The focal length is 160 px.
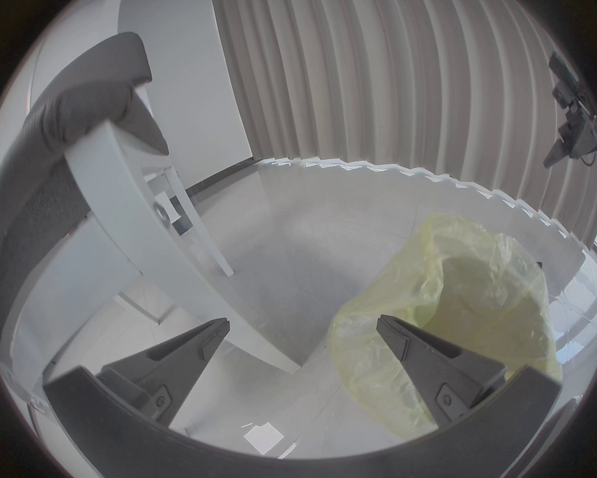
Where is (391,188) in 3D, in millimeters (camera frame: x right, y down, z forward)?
(518, -280, 805)

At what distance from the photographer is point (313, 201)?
83.5 cm

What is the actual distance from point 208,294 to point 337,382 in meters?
0.330

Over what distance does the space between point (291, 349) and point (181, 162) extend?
1.751m

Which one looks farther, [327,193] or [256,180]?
[256,180]

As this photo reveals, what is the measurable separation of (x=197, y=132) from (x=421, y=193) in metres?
1.924

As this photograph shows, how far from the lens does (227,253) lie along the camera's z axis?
2.101ft

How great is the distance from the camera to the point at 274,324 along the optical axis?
0.384 meters

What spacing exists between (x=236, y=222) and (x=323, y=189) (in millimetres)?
526

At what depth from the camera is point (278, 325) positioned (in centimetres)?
38.1

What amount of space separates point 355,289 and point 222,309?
384mm

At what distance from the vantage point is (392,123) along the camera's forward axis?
33.61 inches

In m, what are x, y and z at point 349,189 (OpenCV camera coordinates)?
(0.291, -0.282, 0.877)

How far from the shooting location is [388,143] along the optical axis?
950 mm

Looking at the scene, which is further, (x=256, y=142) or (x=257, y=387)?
(x=256, y=142)

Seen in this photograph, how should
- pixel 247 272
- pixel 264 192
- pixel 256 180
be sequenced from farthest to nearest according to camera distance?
pixel 256 180 > pixel 264 192 > pixel 247 272

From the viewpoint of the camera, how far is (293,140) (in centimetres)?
140.8

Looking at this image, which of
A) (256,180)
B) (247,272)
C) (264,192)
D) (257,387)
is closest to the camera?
(257,387)

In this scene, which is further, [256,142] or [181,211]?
[256,142]

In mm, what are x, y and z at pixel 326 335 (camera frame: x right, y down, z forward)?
(66, 228, 345)

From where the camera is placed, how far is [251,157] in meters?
1.832

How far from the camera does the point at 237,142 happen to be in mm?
1627

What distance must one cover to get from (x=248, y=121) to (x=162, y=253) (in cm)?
207.1
